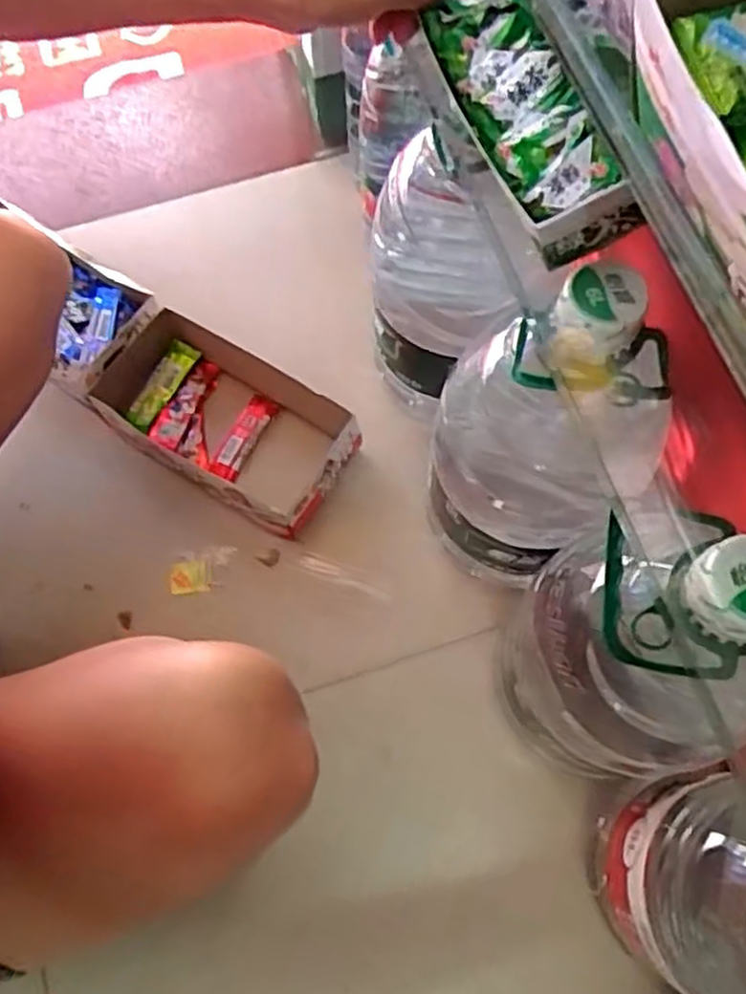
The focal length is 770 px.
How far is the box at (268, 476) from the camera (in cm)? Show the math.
Edges: (114, 350), (334, 487)
True size ≈ 25.9 cm
Size in pixels = √((334 − 114)² + (487 − 350)²) = 259 px
Depth = focal length × true size / size in pixels = 770 × 25.9 / 259 = 77.0 cm
